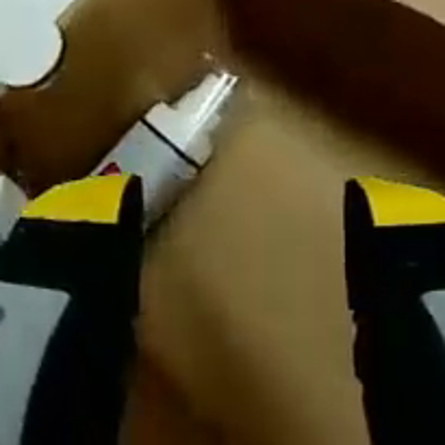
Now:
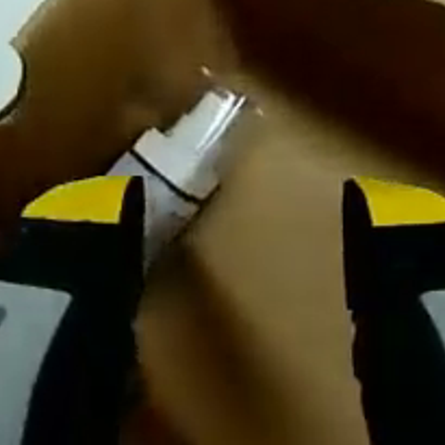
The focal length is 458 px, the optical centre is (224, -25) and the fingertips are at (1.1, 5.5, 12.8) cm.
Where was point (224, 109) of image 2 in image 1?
[220, 86]
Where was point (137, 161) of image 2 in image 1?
[147, 129]
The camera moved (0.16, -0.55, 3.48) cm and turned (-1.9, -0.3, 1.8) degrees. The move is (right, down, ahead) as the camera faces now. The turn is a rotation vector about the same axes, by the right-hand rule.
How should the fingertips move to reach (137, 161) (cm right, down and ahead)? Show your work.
Same point in image 1: (147, 129)
Lens distortion: too large to triangulate
Depth ~ 14.7 cm
Right of the camera ~ -3.0 cm
Down from the camera ~ 6.4 cm
From the fingertips = (right, down, depth) - fingertips = (-3.0, 6.4, 14.7) - (1.1, 5.5, 12.8) = (-4.1, 0.9, 1.9) cm
Between the fingers? no
